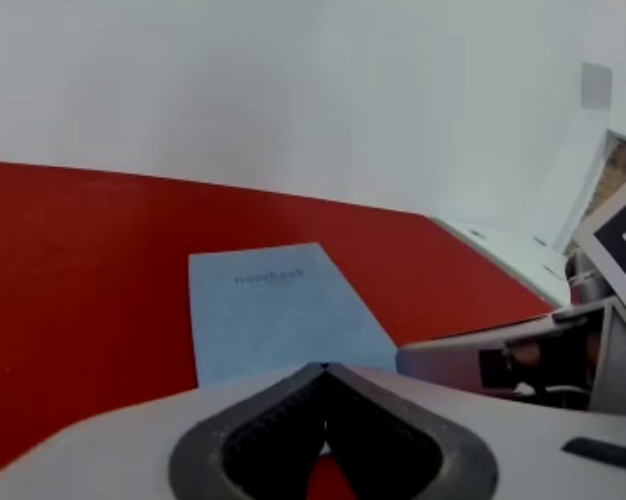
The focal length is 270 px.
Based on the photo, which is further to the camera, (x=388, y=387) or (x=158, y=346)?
(x=158, y=346)

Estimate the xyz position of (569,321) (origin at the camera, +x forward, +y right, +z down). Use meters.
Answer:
(0.087, 0.108, 0.032)

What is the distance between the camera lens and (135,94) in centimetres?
36.2

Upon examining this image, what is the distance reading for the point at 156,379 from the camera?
16.4 centimetres

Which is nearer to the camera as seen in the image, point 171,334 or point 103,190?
point 171,334

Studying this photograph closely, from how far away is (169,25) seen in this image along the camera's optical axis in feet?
1.068

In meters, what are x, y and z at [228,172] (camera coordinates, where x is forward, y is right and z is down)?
(0.501, -0.165, -0.149)

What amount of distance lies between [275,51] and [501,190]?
0.946 m

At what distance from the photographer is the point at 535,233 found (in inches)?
45.52

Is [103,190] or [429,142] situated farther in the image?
[429,142]

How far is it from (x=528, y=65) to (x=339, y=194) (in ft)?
2.687

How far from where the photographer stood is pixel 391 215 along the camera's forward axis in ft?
2.198

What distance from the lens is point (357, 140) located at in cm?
57.2

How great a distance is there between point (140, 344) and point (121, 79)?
42.3 centimetres

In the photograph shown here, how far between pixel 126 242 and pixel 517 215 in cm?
139.7

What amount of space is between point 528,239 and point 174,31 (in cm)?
148.0

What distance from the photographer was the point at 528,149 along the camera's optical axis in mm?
852

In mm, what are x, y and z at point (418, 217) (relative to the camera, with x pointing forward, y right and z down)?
(747, 307, -92)

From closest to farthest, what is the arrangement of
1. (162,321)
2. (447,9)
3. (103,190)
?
(162,321)
(103,190)
(447,9)

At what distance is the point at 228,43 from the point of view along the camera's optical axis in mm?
377

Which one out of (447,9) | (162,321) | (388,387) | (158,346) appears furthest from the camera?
(447,9)

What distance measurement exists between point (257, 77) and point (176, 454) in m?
0.521

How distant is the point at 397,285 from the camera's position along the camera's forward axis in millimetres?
371
